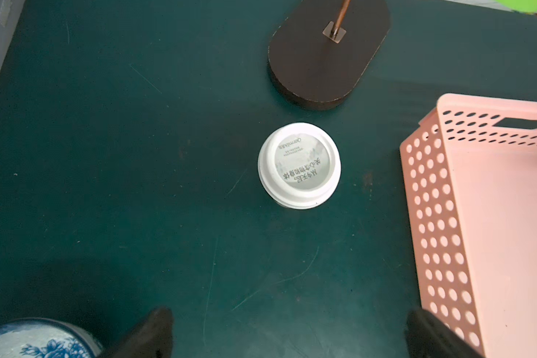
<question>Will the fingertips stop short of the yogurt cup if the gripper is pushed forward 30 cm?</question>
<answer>No.</answer>
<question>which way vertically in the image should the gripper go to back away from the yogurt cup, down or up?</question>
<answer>Down.</answer>
